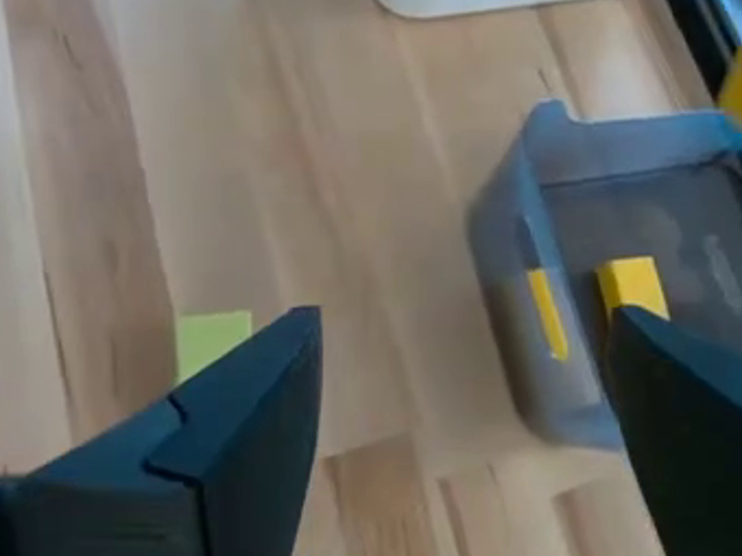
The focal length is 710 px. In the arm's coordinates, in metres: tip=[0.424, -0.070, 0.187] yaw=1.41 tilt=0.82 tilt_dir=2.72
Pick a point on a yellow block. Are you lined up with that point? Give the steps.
Yellow block: pixel (627, 278)
Where the gripper would land, going straight down: (298, 453)
Error right in the picture ≈ 0.149 m
Error up in the picture ≈ 0.083 m
Picture right, in the arm's axes = (cos(yaw), sin(yaw)) = (cos(1.41), sin(1.41)) = (0.160, 0.987)
Picture up, in the arm's axes = (-sin(yaw), cos(yaw)) = (-0.987, 0.160)
Move = error right * picture right + error up * picture up = 0.149 * (0.160, 0.987) + 0.083 * (-0.987, 0.160) = (-0.058, 0.160) m
Goal = tip + move = (0.424, -0.070) + (-0.058, 0.160) = (0.366, 0.090) m
Distance to move = sqrt((-0.058)^2 + 0.160^2) = 0.170 m
Lined up (within 0.02 m)? 0.170 >= 0.02, so no
